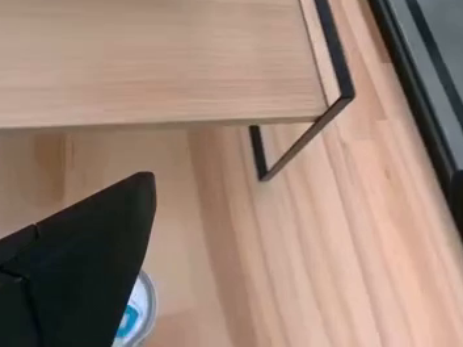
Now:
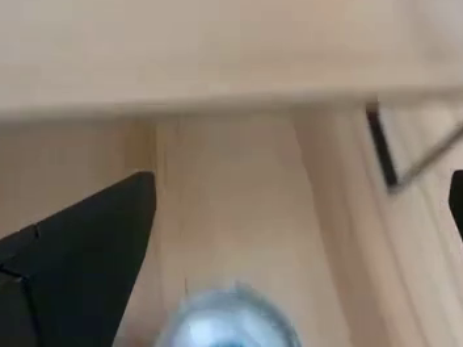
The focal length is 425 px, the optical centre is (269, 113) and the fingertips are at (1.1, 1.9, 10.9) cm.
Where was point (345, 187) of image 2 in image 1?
[224, 177]
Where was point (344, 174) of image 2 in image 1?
[224, 166]
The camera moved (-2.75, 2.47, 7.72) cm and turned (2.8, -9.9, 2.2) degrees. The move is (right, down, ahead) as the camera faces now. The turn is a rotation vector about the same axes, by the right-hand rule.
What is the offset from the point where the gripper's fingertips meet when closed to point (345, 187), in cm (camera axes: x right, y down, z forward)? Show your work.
Match in image 1: (224, 177)
Lens distortion: small
Without the rotation = (224, 177) rotated by (-2.8, 9.9, -2.2) degrees = (300, 199)
Disparity in x = 300 − 345 = -45 px
Pixels from centre = 300 − 269 = 31 px
Depth = (focal length × move right − pixels from centre × move ahead) ÷ disparity = (425 × (-2.75) − 31 × 7.72) ÷ (-45) = (-1168.75 − 239.32) ÷ (-45) = -1408.07 ÷ (-45) = 31.3 cm
Right of the camera = (x − centre x) × depth ÷ focal length = (345 − 269) × 31.3 ÷ 425 = 5.6 cm
Down from the camera = (y − centre y) × depth ÷ focal length = (187 − 113) × 31.3 ÷ 425 = 5.4 cm
Offset = (right, down, depth) − fingertips = (5.6, 5.4, 31.3) − (1.1, 1.9, 10.9) = (4.5, 3.5, 20.4) cm
Between the fingers? no
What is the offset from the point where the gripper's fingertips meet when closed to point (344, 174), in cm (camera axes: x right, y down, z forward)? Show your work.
Match in image 1: (224, 166)
Lens distortion: small
Without the rotation = (224, 166) rotated by (-2.8, 9.9, -2.2) degrees = (300, 187)
Disparity in x = 300 − 344 = -44 px
Pixels from centre = 300 − 269 = 31 px
Depth = (focal length × move right − pixels from centre × move ahead) ÷ disparity = (425 × (-2.75) − 31 × 7.72) ÷ (-44) = (-1168.75 − 239.32) ÷ (-44) = -1408.07 ÷ (-44) = 32.0 cm
Right of the camera = (x − centre x) × depth ÷ focal length = (344 − 269) × 32.0 ÷ 425 = 5.6 cm
Down from the camera = (y − centre y) × depth ÷ focal length = (174 − 113) × 32.0 ÷ 425 = 4.6 cm
Offset = (right, down, depth) − fingertips = (5.6, 4.6, 32.0) − (1.1, 1.9, 10.9) = (4.5, 2.7, 21.1) cm
Between the fingers? no
